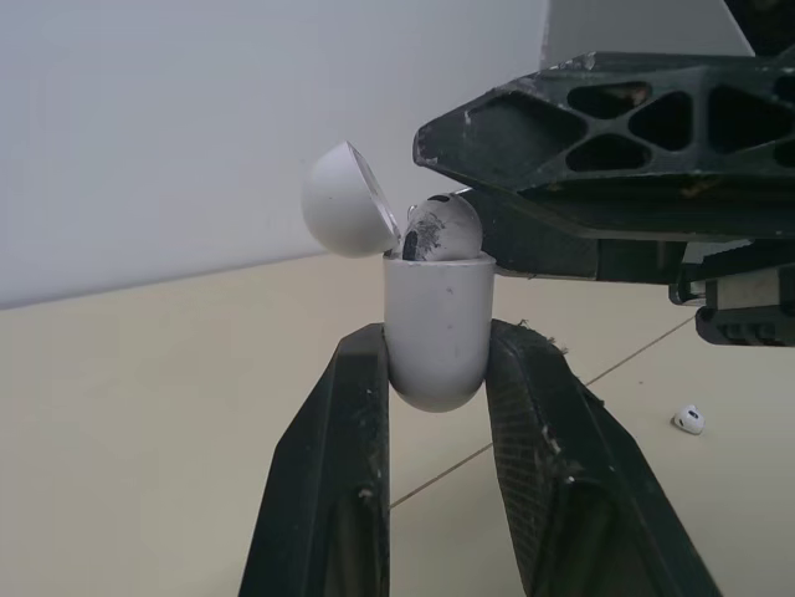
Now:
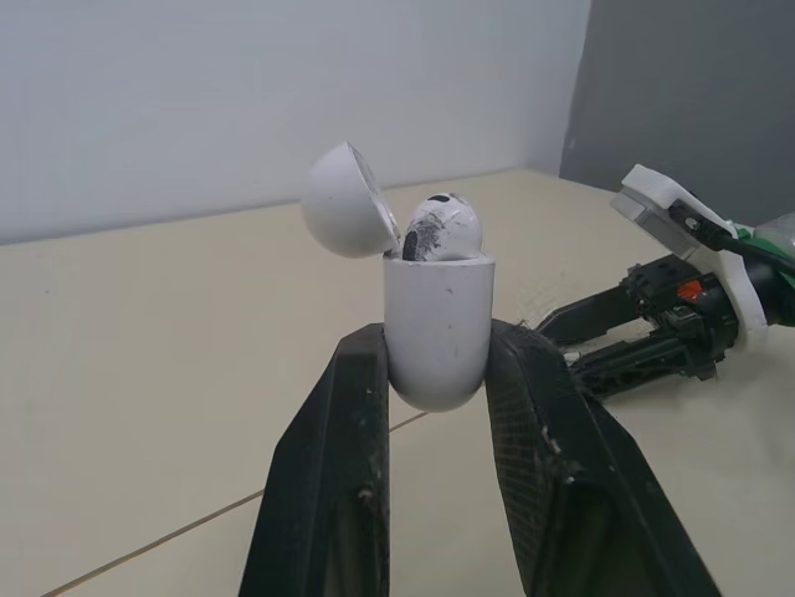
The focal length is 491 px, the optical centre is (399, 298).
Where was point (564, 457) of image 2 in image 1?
on the gripper
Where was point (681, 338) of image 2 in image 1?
moved
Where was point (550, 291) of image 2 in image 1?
hidden
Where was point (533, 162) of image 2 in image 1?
hidden
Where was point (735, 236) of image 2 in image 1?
moved
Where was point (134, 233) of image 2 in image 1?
[43, 314]
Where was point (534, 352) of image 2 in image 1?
on the gripper
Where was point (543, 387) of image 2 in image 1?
on the gripper
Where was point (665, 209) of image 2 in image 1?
moved
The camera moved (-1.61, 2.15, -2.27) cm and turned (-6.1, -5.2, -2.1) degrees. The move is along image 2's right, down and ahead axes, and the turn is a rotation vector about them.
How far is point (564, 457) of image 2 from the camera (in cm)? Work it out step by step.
Same point in image 1: it moves with the camera, so can't triangulate
Depth: about 6.0 cm
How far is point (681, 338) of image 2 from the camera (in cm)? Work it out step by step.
Same point in image 1: it moved, so can't triangulate
Depth: about 24.2 cm
